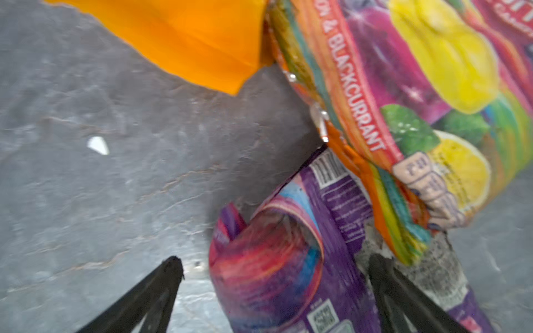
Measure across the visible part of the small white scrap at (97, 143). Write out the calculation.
True span ≈ 1.4 cm
Endpoints: (88, 139), (108, 149)
Span in pixels = √((108 - 88)² + (149 - 139)²) = 22 px
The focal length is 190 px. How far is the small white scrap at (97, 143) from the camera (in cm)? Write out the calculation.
Depth = focal length × true span / span in pixels = 190 × 1.4 / 22 = 12.1 cm
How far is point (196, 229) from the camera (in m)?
0.117
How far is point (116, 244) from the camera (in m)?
0.117
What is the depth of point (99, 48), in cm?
11.3
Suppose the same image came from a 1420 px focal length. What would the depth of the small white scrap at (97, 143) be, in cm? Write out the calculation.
Depth = focal length × true span / span in pixels = 1420 × 1.4 / 22 = 90.4 cm
